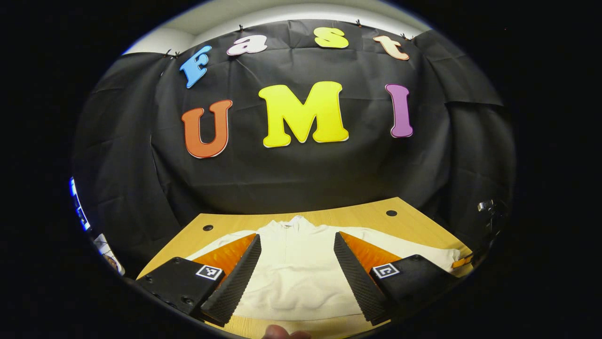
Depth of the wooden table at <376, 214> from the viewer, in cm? I'd estimate 58.0 centimetres.
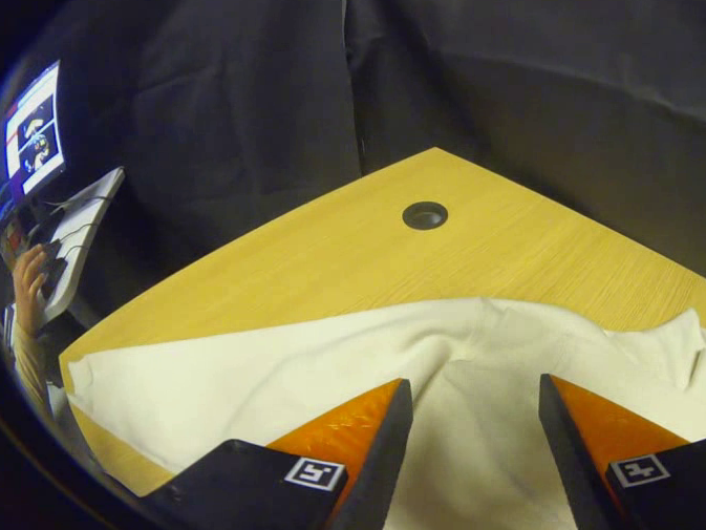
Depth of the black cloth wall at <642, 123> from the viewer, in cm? I'd estimate 20.4 centimetres.
